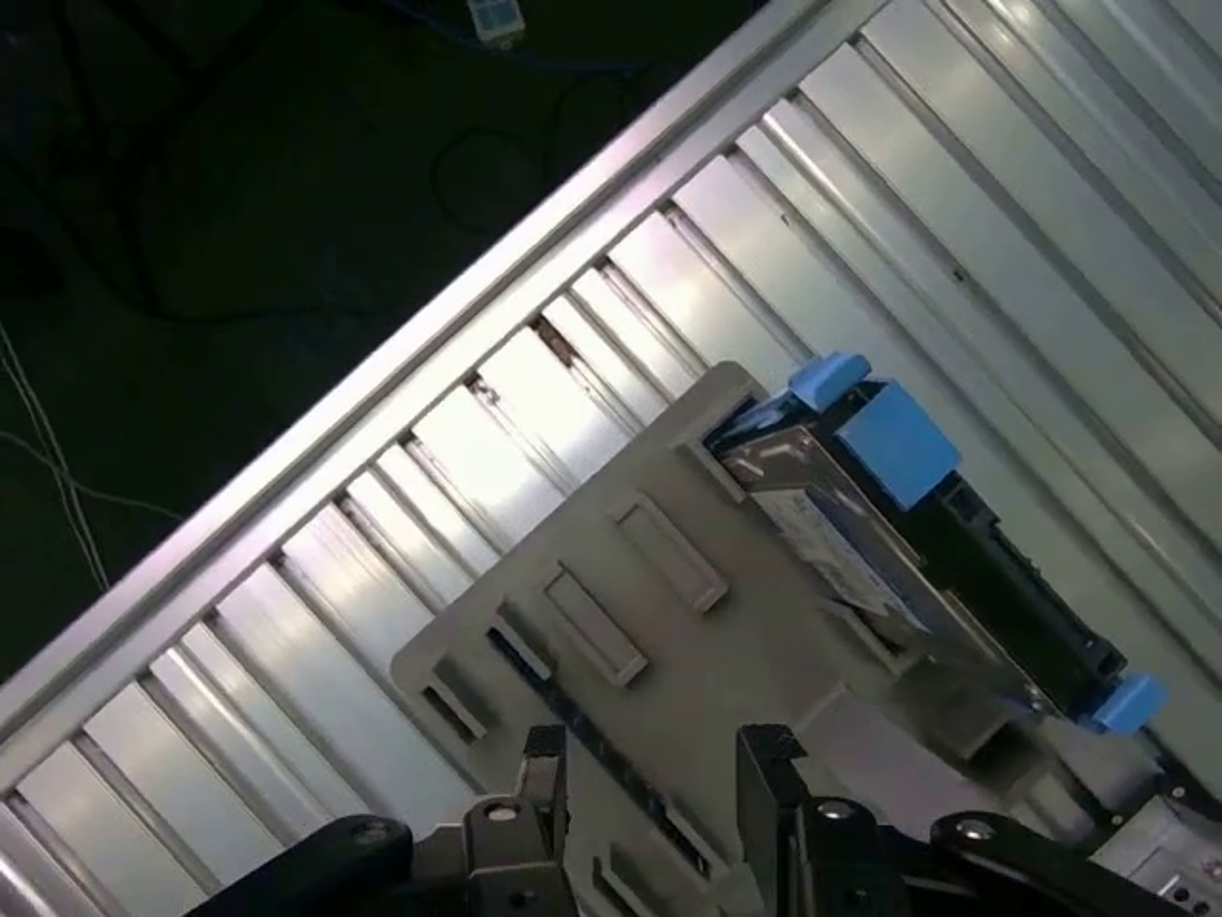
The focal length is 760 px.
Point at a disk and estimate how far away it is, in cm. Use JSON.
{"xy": [850, 554], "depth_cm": 24.1}
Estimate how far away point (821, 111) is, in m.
0.350
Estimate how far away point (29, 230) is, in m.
1.169
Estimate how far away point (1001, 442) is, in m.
0.346
